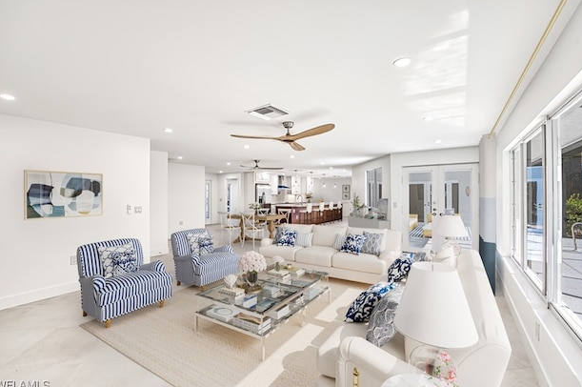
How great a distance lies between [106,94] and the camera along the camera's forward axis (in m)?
2.81

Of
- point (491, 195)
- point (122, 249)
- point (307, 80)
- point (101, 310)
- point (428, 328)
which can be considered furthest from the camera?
point (491, 195)

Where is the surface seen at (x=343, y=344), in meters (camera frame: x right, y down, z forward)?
(0.30, 0.86, 1.54)

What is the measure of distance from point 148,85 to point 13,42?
904 millimetres

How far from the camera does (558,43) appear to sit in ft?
5.87

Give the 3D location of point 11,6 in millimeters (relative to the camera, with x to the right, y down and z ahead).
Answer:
(-1580, -1059, 1514)

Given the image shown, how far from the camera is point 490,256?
4429 mm

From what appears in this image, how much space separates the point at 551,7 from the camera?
1481 mm

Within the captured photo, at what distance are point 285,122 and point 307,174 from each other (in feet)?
34.1

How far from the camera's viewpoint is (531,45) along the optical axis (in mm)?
1864

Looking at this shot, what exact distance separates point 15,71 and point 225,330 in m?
3.07

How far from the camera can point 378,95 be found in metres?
2.81

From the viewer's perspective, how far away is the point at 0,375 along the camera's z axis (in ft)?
7.20

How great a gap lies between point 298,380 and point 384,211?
19.5ft

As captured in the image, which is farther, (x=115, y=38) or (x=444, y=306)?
(x=115, y=38)

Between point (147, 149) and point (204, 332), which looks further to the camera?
point (147, 149)

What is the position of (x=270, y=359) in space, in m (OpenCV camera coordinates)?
(-0.19, 1.48, 2.40)

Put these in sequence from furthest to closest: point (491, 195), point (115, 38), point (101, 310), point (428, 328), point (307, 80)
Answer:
point (491, 195) → point (101, 310) → point (307, 80) → point (115, 38) → point (428, 328)

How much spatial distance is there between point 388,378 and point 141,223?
4.85 meters

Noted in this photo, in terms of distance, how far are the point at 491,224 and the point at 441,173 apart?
2057 mm

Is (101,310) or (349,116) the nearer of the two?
(101,310)

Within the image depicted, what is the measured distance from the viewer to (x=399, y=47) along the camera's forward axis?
188 cm

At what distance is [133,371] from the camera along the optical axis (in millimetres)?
2236
